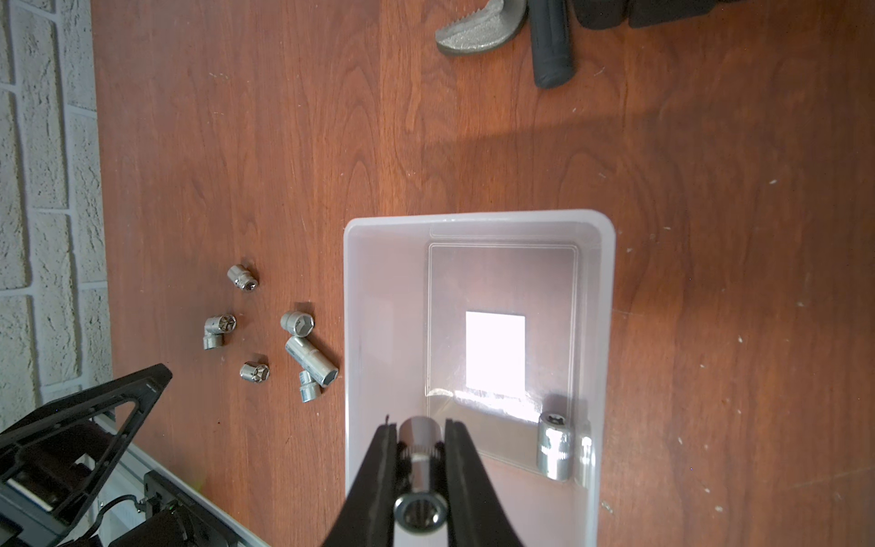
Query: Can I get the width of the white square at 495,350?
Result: 3.5 centimeters
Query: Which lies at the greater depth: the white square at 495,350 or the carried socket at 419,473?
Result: the white square
